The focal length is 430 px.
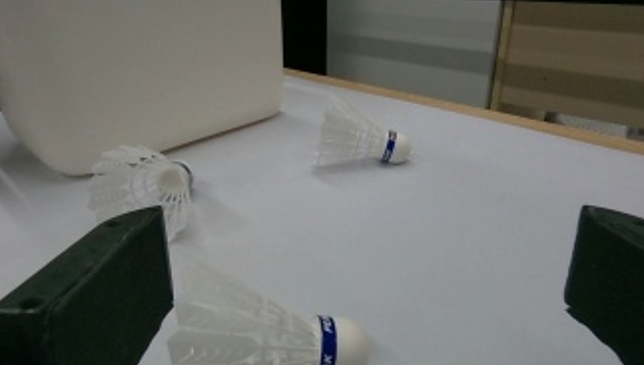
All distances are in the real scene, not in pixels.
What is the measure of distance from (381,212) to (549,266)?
0.352 ft

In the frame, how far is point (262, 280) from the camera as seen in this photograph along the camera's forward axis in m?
0.24

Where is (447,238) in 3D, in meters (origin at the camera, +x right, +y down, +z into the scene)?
(0.078, 0.035, 0.266)

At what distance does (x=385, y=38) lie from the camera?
1.63m

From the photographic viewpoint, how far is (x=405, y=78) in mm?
1638

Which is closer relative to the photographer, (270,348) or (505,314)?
(270,348)

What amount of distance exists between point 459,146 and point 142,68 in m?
0.28

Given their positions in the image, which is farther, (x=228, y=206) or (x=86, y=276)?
(x=228, y=206)

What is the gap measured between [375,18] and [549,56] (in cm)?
62.5

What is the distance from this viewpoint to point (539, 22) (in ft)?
4.26

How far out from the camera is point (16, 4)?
0.942 feet

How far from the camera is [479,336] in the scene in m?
0.20

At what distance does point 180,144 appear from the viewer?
1.332 feet

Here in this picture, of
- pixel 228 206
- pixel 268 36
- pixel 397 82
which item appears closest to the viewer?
pixel 228 206

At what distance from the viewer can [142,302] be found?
0.274 feet

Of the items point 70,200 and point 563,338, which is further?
point 70,200

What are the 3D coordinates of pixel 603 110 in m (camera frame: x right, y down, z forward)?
(0.830, -0.212, 1.263)

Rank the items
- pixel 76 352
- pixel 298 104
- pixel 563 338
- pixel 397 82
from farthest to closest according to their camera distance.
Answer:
pixel 397 82
pixel 298 104
pixel 563 338
pixel 76 352

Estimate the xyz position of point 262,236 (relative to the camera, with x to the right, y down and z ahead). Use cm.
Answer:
(-3.8, 3.4, 27.5)

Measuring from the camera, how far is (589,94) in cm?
127.5

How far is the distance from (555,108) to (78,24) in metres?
1.39

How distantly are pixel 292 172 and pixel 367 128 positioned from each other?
7.1cm

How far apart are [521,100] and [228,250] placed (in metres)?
1.39
